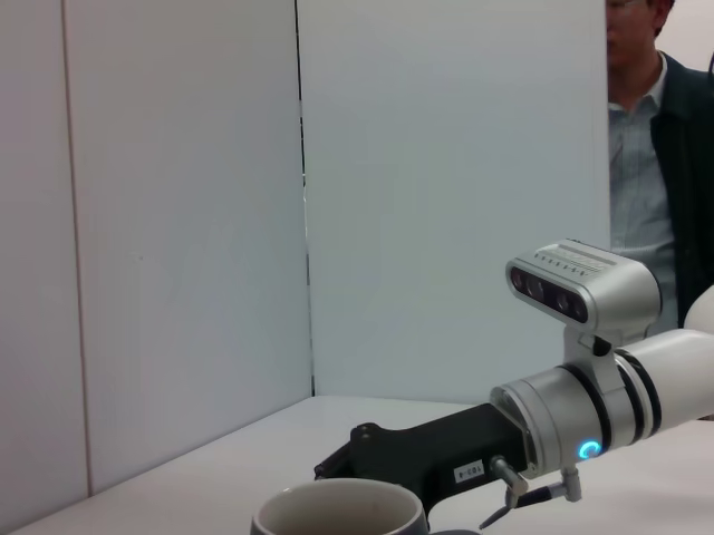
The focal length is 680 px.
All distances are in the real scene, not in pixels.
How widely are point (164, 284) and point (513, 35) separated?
0.492m

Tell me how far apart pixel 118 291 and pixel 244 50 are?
33.9cm

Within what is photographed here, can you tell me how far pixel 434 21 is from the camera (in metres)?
0.839

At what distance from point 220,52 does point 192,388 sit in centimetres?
36.9

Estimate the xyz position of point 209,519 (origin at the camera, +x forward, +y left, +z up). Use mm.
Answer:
(538, 110, -197)

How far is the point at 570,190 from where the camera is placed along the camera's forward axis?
31.12 inches

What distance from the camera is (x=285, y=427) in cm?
80.0

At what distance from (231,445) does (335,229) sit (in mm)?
320

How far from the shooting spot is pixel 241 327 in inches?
31.26

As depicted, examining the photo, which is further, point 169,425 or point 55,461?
point 169,425

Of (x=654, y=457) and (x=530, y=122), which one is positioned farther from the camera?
(x=530, y=122)

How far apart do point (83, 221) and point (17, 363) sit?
0.131 metres

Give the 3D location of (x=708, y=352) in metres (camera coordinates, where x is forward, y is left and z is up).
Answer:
(0.458, -0.240, -0.055)

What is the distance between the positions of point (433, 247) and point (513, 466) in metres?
0.456

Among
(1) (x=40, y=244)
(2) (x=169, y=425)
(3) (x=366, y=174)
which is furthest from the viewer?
(3) (x=366, y=174)

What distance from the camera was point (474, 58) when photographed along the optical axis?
0.823m

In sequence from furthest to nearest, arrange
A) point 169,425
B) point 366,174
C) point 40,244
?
1. point 366,174
2. point 169,425
3. point 40,244

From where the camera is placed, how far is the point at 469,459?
1.376ft

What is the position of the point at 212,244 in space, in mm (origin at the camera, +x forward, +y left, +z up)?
(746, 150, 28)

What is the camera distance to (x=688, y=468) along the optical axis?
23.50 inches

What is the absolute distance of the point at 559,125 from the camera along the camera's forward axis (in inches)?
31.11

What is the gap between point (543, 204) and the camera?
80.2 cm

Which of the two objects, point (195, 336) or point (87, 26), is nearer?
point (87, 26)
